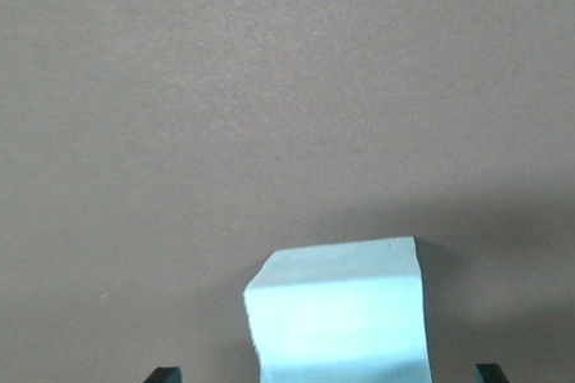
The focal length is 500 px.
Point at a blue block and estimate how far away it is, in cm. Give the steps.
Pixel: (336, 310)
Edges: (258, 354), (424, 336)
Apparent span = √((424 − 258)² + (354 − 336)²) = 167 px
Physical span ≈ 5.4 cm
Depth = focal length × physical span / apparent span = 500 × 5.4 / 167 = 16.2 cm
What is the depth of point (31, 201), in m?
0.226
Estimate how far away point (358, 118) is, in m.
0.217
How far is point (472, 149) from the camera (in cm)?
21.7
